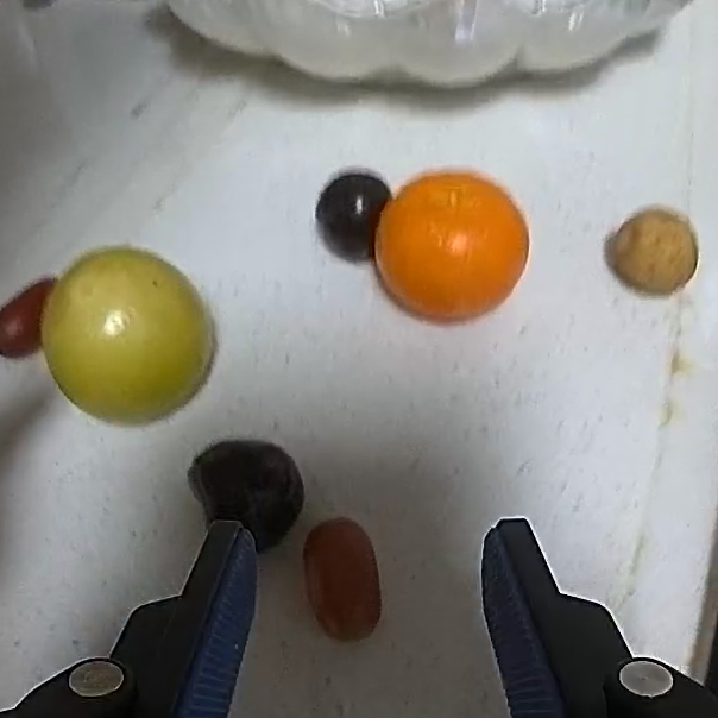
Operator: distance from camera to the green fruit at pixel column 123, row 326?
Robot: 180 mm
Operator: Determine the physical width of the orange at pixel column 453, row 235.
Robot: 43 mm
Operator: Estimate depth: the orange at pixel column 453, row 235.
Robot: 198 mm
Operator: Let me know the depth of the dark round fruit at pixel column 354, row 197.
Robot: 223 mm
